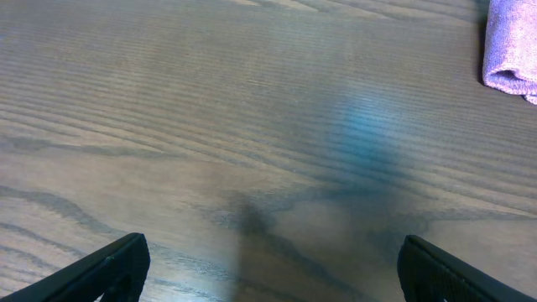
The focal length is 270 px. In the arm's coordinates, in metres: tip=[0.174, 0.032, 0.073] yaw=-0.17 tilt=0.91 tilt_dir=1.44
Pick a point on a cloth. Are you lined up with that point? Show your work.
Cloth: at (509, 64)
Where the gripper would land if it went straight down: (274, 264)
Error right in the picture ≈ 0.184 m
Error up in the picture ≈ 0.144 m
Picture right, in the arm's axes = (cos(yaw), sin(yaw)) = (cos(-0.17), sin(-0.17)) = (0.986, -0.169)
Picture up, in the arm's axes = (-sin(yaw), cos(yaw)) = (0.169, 0.986)
Move = error right · picture right + error up · picture up = 0.184 · (0.986, -0.169) + 0.144 · (0.169, 0.986) = (0.206, 0.111) m
New position = tip + move = (0.174, 0.032) + (0.206, 0.111) = (0.380, 0.143) m
Length of the move = √(0.206² + 0.111²) = 0.234 m
Lined up (within 0.02 m)? 0.234 ≥ 0.02, so no
